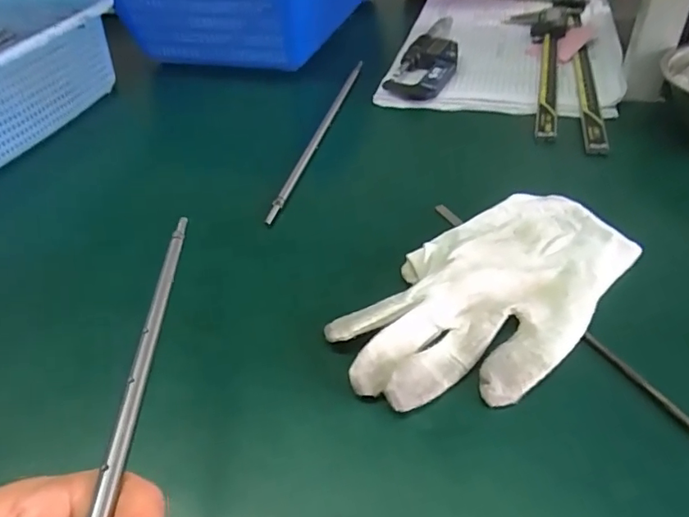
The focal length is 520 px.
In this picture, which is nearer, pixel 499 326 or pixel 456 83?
pixel 499 326

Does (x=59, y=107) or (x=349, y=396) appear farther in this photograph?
(x=59, y=107)

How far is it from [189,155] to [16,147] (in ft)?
0.559

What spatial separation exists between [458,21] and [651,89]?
23.3 centimetres

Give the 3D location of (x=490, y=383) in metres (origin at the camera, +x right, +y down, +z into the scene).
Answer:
(0.069, 0.059, 0.249)

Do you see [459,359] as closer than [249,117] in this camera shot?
Yes

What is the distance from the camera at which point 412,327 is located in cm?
27.6

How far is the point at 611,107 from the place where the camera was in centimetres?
43.6

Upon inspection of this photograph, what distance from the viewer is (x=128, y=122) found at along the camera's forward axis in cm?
57.5

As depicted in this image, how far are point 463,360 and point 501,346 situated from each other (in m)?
0.020

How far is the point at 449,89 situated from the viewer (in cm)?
49.1

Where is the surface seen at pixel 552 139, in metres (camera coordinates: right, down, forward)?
(0.165, -0.095, 0.417)

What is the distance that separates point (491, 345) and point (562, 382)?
0.120ft

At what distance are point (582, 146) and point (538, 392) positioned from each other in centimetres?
23.7

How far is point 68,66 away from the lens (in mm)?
479

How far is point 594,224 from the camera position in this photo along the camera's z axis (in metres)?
0.314

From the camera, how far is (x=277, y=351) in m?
0.284

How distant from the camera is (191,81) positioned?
0.578 metres

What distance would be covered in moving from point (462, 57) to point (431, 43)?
3.9 cm

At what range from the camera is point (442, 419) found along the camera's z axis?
25.0 cm

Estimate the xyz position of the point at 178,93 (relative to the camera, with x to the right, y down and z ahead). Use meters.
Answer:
(-0.182, -0.181, 0.575)

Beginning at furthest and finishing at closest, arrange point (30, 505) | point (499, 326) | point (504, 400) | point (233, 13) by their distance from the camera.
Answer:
point (233, 13)
point (499, 326)
point (504, 400)
point (30, 505)

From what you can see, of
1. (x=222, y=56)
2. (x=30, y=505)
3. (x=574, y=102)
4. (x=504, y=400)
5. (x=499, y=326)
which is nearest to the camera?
(x=30, y=505)
